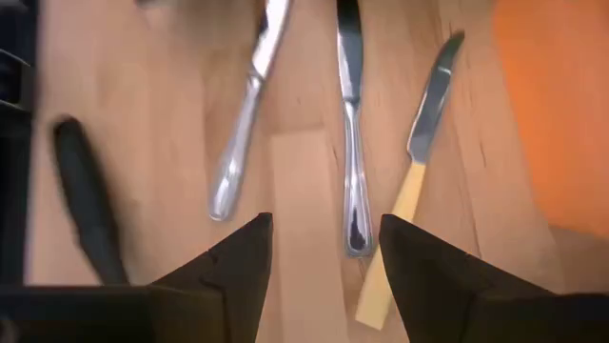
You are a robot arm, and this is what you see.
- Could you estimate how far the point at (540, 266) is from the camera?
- about 0.197 meters
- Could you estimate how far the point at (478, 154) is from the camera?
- about 0.213 meters
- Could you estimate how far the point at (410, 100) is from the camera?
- about 0.225 meters
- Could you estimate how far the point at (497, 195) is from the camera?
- about 0.207 meters
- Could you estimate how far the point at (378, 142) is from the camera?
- about 0.223 meters
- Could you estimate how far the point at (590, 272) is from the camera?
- about 0.193 meters
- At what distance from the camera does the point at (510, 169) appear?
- about 0.209 meters
